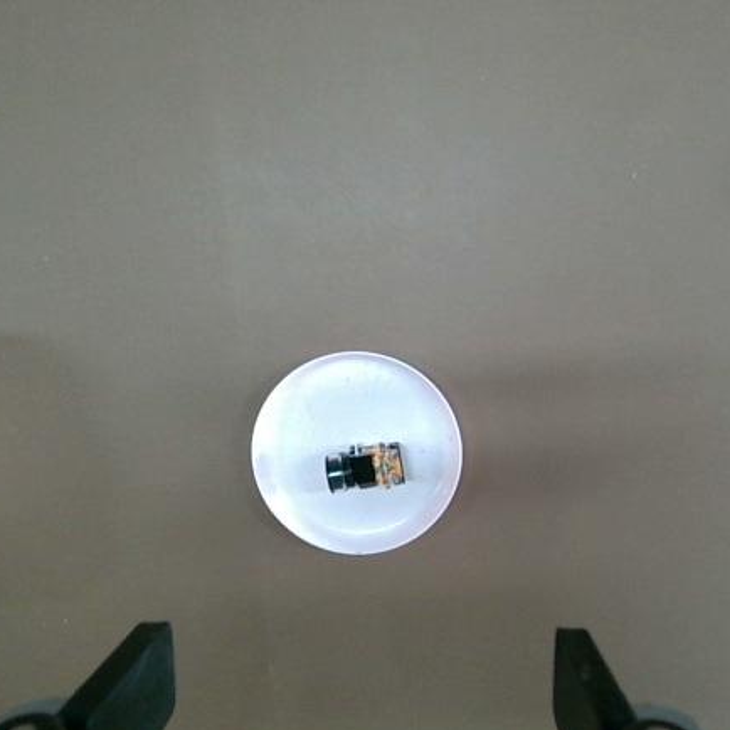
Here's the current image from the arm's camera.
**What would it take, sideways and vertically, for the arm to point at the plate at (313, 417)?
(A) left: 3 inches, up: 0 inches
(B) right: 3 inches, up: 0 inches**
A

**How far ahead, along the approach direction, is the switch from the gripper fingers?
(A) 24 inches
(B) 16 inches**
B

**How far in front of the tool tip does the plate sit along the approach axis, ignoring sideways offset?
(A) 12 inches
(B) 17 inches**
B

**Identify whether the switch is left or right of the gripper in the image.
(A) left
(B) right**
A

